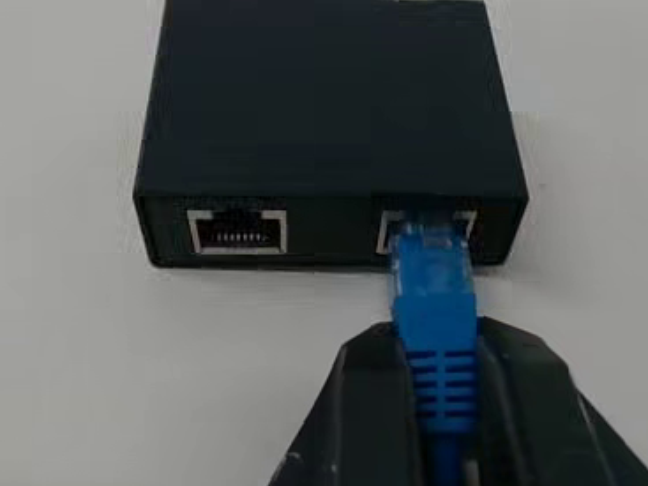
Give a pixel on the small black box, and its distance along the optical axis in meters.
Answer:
[325,121], 0.111 meters

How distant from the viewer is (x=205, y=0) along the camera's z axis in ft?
0.418

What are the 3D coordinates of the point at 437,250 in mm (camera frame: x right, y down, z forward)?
(17, 1, 104)

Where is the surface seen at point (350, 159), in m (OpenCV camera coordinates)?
(0.004, -0.012, 0.107)

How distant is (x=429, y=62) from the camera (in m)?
0.120

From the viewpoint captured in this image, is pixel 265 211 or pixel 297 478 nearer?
pixel 297 478

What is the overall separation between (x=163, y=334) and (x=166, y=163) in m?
0.027

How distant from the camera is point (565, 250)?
126 millimetres

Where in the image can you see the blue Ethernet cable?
(435, 320)

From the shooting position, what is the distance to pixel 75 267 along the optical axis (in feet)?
0.389

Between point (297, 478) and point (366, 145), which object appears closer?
point (297, 478)

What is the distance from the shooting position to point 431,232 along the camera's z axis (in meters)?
0.108

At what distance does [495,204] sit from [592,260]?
0.105ft

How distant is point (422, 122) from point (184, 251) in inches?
1.71

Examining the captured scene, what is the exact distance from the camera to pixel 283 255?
0.115 metres

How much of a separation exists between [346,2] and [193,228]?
0.051 metres

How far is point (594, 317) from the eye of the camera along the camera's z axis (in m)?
0.119

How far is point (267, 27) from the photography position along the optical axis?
124 millimetres
